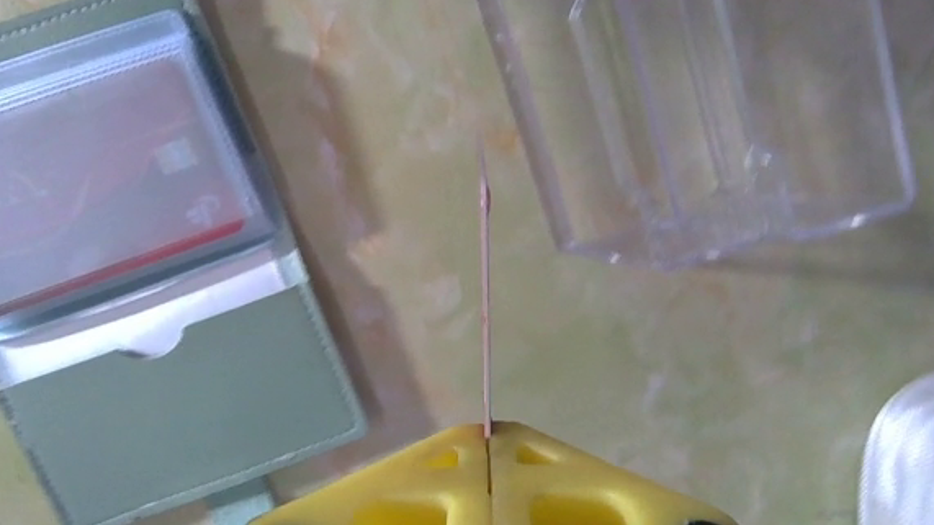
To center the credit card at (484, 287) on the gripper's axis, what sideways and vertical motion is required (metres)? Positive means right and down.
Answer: [0.001, 0.046]
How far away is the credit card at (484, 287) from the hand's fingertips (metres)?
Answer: 0.128
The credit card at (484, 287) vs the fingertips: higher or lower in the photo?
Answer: higher
